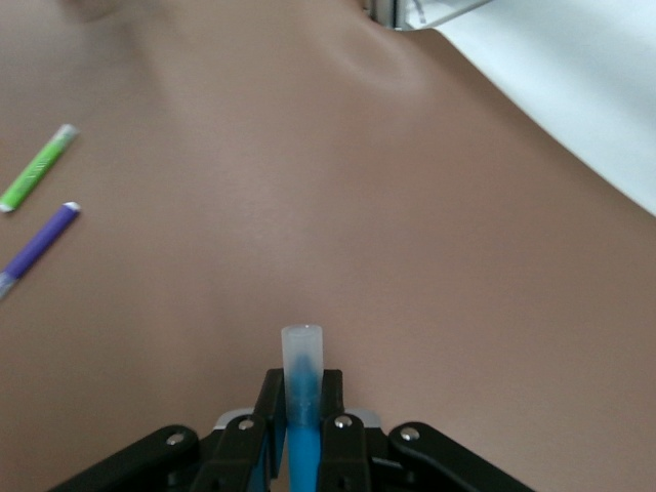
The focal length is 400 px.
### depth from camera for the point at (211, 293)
About 14.8 inches

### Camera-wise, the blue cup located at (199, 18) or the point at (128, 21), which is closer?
I'd need a view that shows the blue cup, and this one doesn't.

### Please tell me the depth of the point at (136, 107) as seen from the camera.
About 20.5 inches

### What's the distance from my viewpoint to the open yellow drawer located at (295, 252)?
I can't tell, because I don't see any open yellow drawer.

